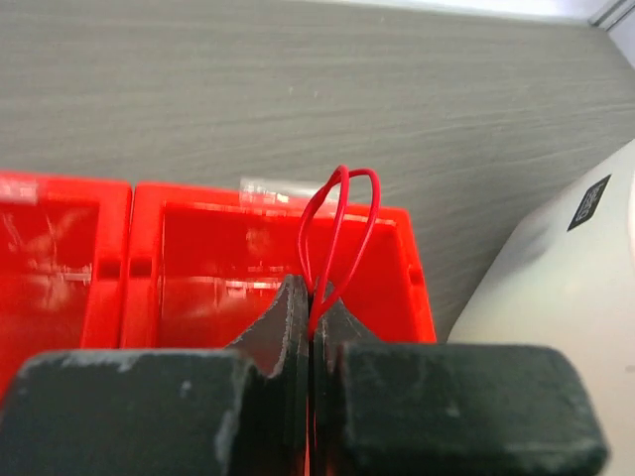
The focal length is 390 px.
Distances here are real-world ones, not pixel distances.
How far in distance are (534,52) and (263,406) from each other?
1.889ft

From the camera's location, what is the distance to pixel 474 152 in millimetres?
349

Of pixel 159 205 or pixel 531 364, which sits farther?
pixel 159 205

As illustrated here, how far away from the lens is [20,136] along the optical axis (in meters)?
0.21

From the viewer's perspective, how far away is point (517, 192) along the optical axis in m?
0.35

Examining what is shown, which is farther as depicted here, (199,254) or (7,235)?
(199,254)

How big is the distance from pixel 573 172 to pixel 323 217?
0.35 metres

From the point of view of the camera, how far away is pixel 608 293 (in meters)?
0.14

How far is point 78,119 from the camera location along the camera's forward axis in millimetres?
231

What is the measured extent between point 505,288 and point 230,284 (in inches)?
6.18

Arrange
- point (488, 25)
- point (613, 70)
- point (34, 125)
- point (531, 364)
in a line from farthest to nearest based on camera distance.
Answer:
point (613, 70)
point (488, 25)
point (34, 125)
point (531, 364)

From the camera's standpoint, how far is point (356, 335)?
3.50 inches

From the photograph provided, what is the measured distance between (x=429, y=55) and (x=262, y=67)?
0.19m

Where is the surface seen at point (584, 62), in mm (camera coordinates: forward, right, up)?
(523, 362, 241)

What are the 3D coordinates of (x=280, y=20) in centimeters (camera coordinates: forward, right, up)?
(33.4, -3.3, 19.0)

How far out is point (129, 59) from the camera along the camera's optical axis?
262mm

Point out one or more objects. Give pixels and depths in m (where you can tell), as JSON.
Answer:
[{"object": "red bin", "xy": [218, 248], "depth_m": 0.179}, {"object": "thin red cable", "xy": [337, 228]}]

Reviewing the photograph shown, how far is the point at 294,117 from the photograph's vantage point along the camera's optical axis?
0.29m
